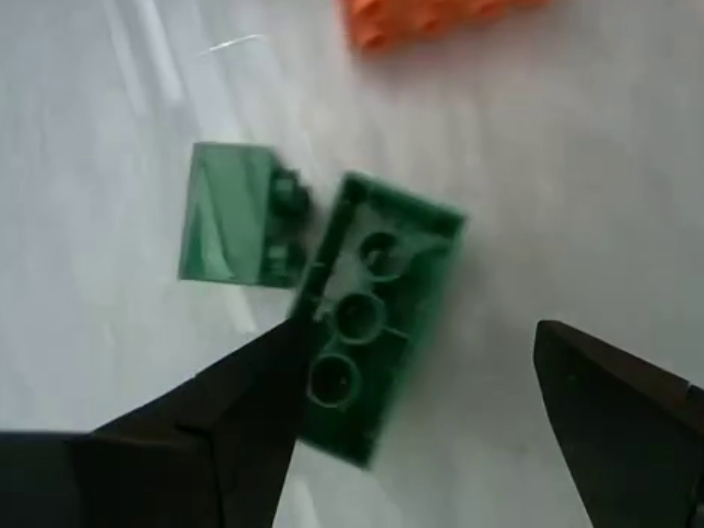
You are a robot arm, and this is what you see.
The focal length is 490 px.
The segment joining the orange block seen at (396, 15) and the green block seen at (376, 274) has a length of 68 mm.
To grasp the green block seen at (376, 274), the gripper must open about 33 mm.
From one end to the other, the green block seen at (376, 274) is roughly 64 mm.
